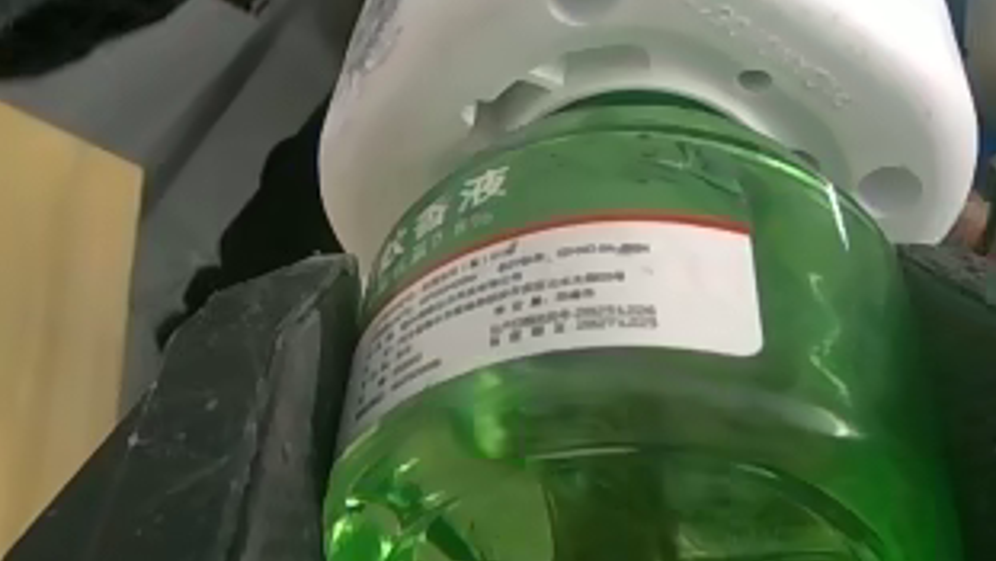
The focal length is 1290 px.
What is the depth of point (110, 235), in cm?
54.7
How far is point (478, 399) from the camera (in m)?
0.07
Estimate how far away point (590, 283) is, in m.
0.08
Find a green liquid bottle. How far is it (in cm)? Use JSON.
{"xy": [635, 504], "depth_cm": 7.8}
